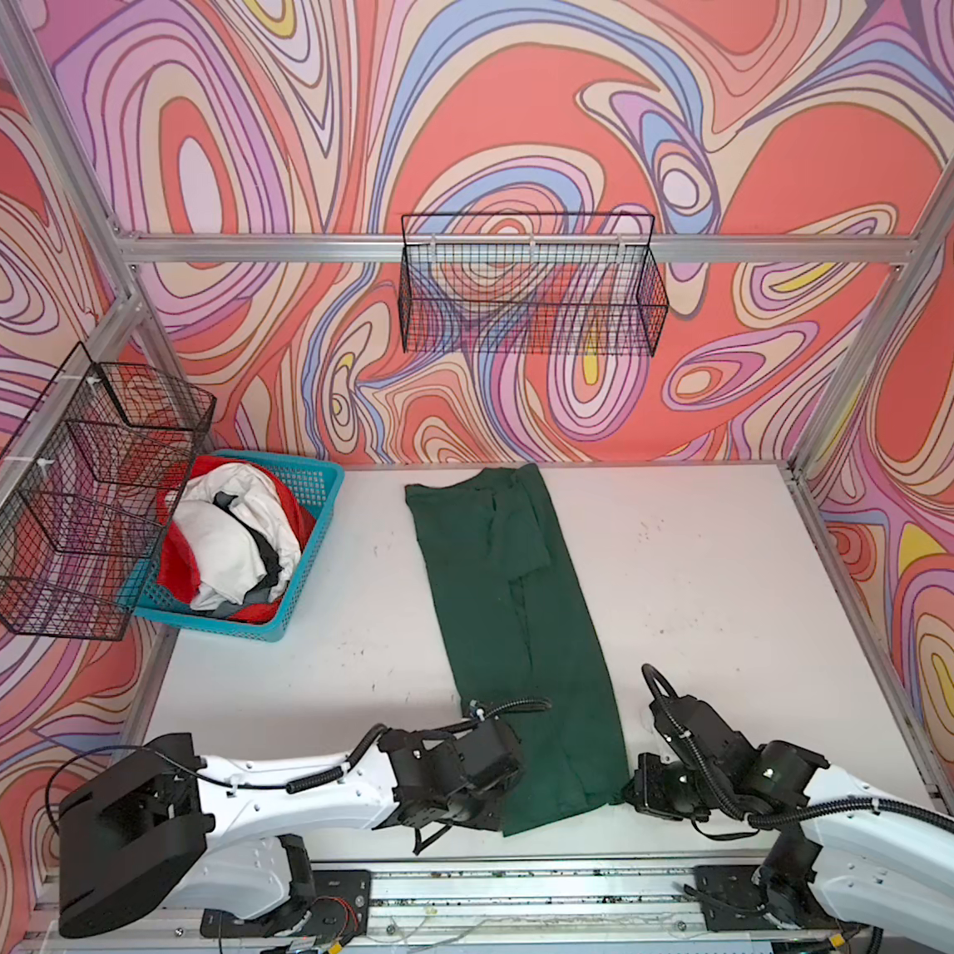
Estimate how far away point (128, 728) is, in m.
0.942
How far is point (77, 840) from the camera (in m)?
0.439
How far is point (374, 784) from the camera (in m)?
0.543
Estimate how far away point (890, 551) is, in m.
1.018
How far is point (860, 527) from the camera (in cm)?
109.8
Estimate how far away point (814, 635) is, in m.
1.003
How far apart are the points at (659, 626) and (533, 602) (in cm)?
20.9
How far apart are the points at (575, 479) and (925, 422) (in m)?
0.580
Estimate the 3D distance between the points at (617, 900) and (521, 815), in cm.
15.3
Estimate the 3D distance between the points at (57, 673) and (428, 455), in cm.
73.5
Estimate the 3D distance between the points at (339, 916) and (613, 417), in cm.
94.1
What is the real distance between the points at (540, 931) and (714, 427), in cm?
93.9
